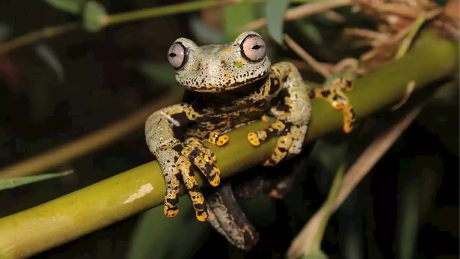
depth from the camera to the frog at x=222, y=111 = 20.9 centimeters.
